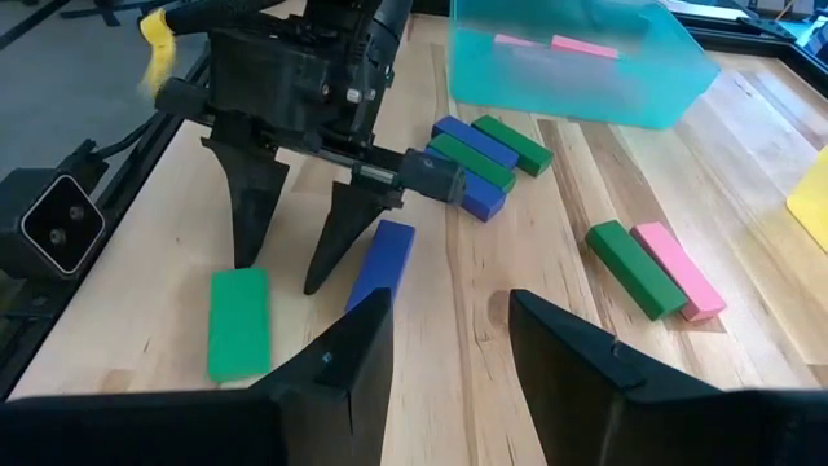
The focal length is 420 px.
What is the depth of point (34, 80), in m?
1.688
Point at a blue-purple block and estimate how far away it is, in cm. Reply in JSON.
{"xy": [484, 198], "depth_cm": 31.1}
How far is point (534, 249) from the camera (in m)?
0.303
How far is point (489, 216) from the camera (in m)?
0.314
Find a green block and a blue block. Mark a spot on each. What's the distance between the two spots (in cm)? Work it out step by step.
Green block: pixel (634, 267), depth ~ 28.5 cm
Blue block: pixel (386, 258), depth ~ 26.1 cm
Gap across the image ~ 16.7 cm
Depth gap = 28.5 - 26.1 = 2.4 cm
Distance = sqrt(gap across the image**2 + depth gap**2) = sqrt(16.7**2 + 2.4**2) = 16.9 cm
